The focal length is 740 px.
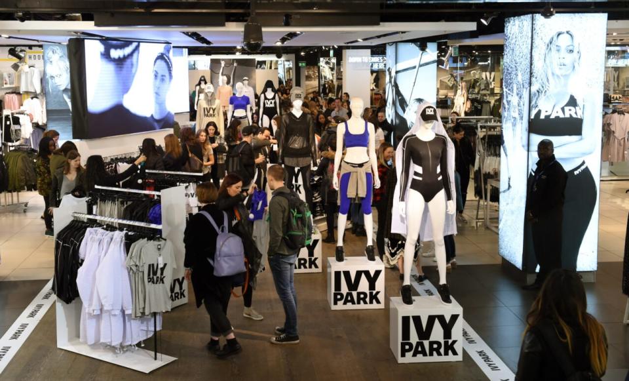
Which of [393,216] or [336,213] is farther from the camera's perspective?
[336,213]

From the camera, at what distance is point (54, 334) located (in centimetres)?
700

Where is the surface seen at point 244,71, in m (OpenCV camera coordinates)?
(-2.28, -3.89, 24.03)

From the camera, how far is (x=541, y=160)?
7.88 m

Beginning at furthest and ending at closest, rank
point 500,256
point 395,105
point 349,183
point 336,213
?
point 395,105 > point 336,213 > point 500,256 > point 349,183

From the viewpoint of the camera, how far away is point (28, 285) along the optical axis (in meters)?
8.59

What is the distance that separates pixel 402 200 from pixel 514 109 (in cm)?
281

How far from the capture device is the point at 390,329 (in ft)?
21.0

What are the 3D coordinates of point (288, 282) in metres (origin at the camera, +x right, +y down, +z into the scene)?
(-0.22, 0.80, 6.39)

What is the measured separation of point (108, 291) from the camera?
6.04 meters

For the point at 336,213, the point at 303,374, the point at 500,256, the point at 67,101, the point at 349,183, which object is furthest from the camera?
the point at 67,101

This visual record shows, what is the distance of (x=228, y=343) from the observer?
20.9 ft

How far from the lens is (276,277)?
20.9 ft

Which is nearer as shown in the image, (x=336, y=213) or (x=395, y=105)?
(x=336, y=213)

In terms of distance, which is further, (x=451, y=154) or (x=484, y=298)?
(x=484, y=298)

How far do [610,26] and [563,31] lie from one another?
4.94 m

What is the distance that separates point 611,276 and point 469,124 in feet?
23.1

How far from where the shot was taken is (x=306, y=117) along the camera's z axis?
9.13 m

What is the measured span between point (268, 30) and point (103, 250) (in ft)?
19.8

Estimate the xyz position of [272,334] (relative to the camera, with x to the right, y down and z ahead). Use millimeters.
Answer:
(-397, 1354, 6914)

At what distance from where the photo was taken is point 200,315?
7441 mm

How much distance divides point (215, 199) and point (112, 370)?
165 centimetres

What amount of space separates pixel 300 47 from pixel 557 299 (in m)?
21.7
